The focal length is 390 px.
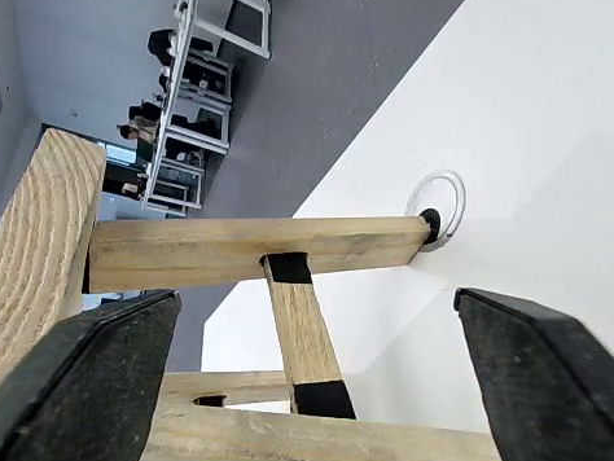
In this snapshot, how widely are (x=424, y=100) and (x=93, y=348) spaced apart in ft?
1.102

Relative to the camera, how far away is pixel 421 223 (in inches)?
11.52

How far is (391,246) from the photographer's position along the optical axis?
0.288 metres

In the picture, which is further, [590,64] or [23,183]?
[590,64]

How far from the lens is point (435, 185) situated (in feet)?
1.004

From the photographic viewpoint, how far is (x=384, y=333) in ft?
1.041

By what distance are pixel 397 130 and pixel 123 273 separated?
274 mm

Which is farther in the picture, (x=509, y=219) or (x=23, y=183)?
(x=509, y=219)

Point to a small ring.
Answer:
(439,207)

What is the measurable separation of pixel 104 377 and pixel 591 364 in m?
0.079

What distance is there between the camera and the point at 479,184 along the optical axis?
269mm

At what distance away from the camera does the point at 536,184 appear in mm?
232

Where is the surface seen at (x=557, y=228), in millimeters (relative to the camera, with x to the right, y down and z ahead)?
(137, -1, 213)

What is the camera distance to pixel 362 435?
130 mm

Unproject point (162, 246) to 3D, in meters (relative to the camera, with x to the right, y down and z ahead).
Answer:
(-0.066, 0.008, 0.184)

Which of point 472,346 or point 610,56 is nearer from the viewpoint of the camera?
point 472,346

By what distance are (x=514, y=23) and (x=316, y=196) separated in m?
0.269

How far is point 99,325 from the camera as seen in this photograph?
0.068m
